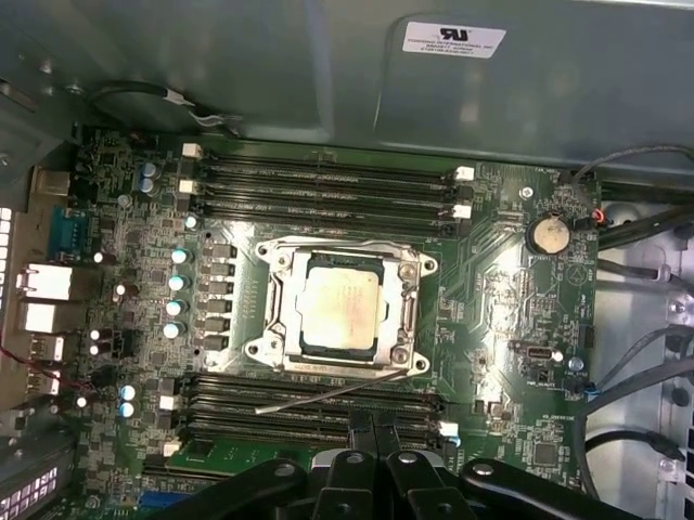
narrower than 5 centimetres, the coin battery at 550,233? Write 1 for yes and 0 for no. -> 1
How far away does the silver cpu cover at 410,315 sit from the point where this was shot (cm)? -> 24 centimetres.
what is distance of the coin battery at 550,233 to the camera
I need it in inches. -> 9 inches.
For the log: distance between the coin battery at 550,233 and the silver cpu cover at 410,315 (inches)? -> 4 inches.
